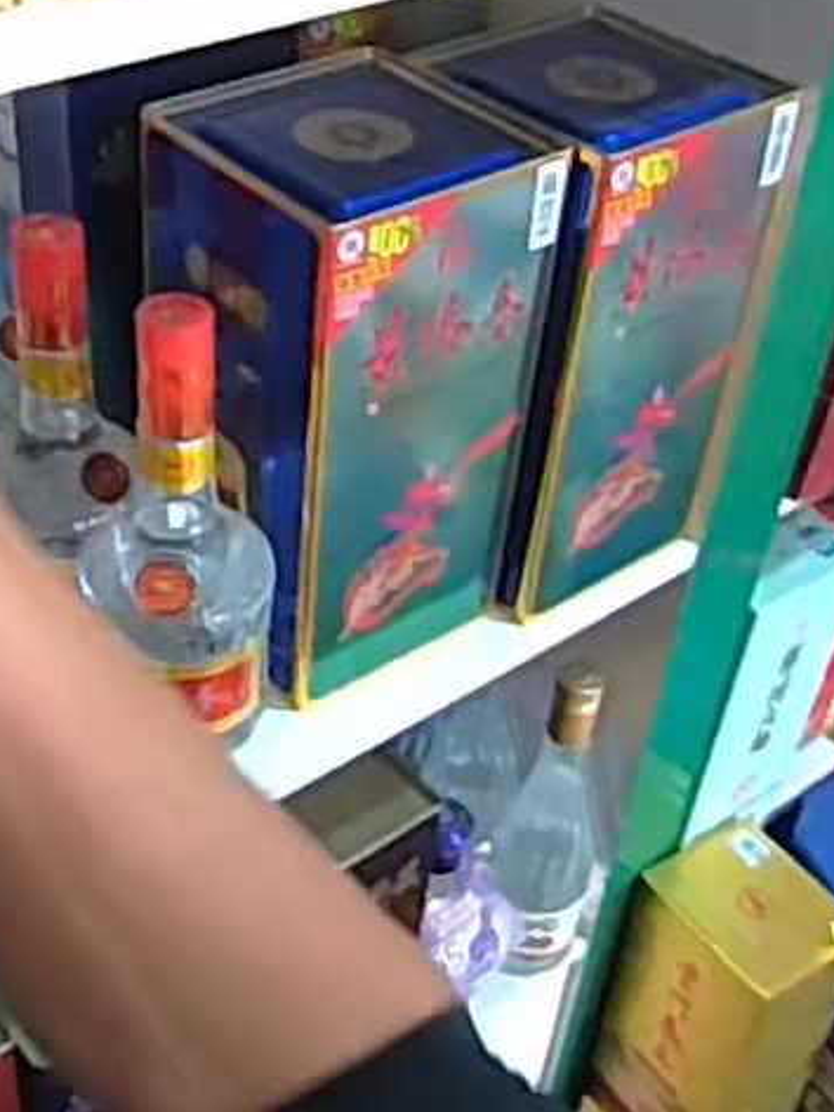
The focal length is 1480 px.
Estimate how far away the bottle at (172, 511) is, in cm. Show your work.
Edge pixels: (140, 306), (243, 741)
True size ≈ 21.1 cm
Size in pixels = √((243 − 140)² + (741 − 306)²) = 447 px
Distance from the camera = focal length × true size ÷ size in pixels = 1480 × 21.1 ÷ 447 = 69.9 cm
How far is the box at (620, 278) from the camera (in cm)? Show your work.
Edge pixels: (581, 12), (666, 544)
True size ≈ 29.4 cm
Size in pixels = √((666 − 581)² + (544 − 12)²) = 539 px
Distance from the camera = focal length × true size ÷ size in pixels = 1480 × 29.4 ÷ 539 = 80.7 cm
